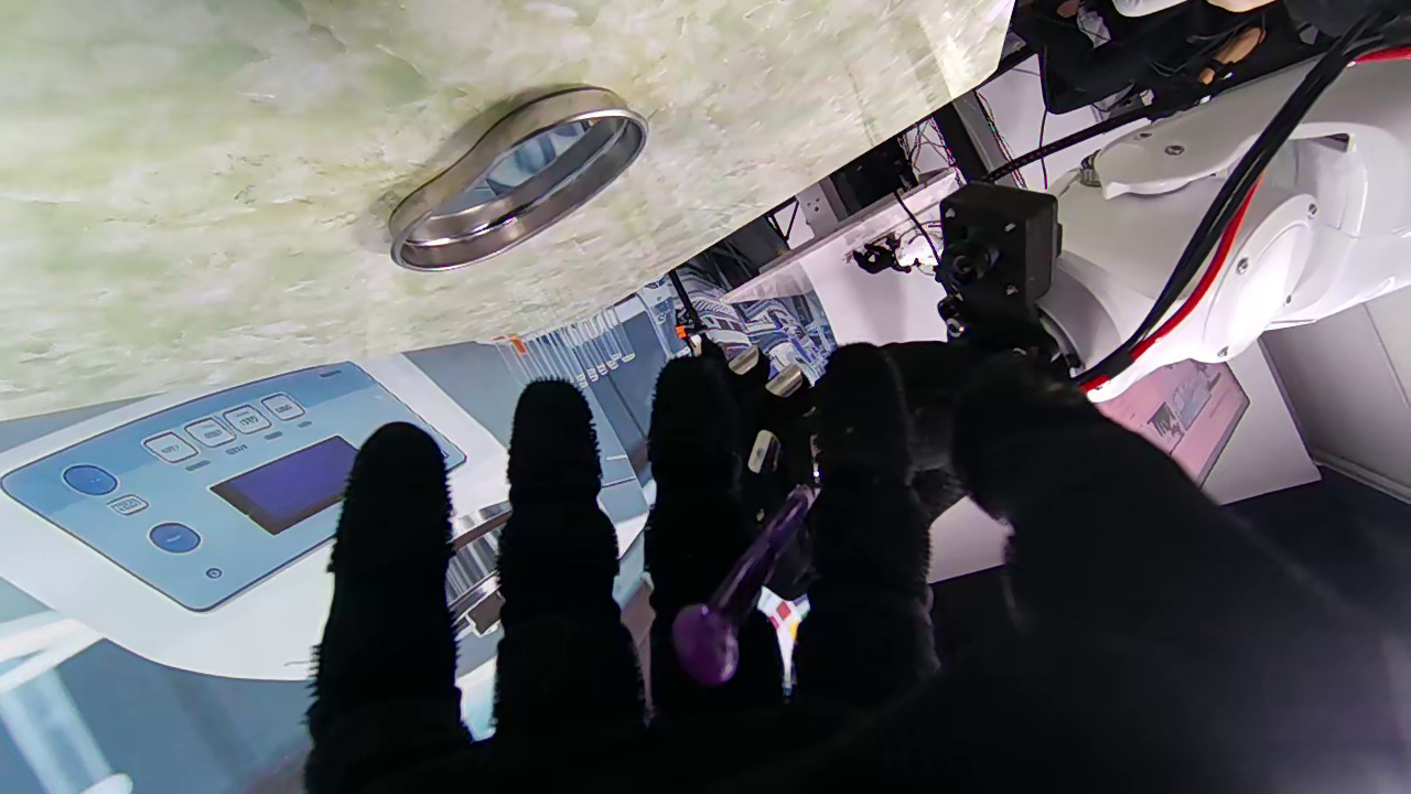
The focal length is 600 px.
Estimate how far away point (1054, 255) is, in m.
0.233
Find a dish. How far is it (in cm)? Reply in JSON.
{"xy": [518, 178], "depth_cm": 42.7}
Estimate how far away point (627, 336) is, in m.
1.266
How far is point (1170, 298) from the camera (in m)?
0.225
